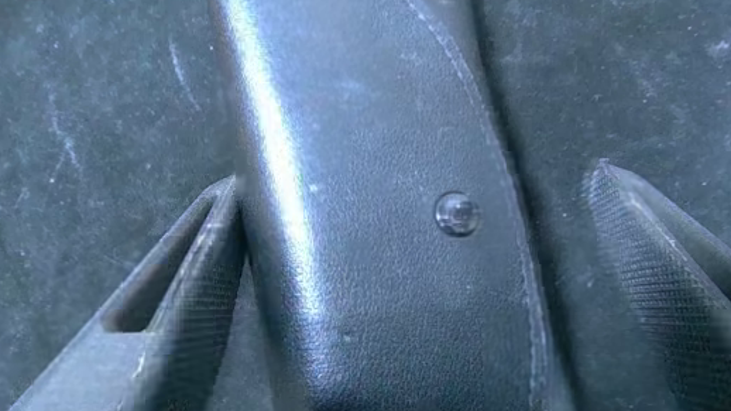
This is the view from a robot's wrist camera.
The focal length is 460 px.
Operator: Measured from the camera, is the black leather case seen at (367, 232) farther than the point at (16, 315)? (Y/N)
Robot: N
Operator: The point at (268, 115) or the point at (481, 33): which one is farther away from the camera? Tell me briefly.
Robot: Probably the point at (481, 33).
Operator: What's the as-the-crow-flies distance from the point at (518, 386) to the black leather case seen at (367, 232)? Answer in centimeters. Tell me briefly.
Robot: 4.5 cm
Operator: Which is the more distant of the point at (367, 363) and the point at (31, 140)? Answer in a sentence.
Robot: That's the point at (31, 140).
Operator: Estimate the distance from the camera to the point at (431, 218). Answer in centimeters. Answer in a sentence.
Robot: I'd estimate 9.7 cm.
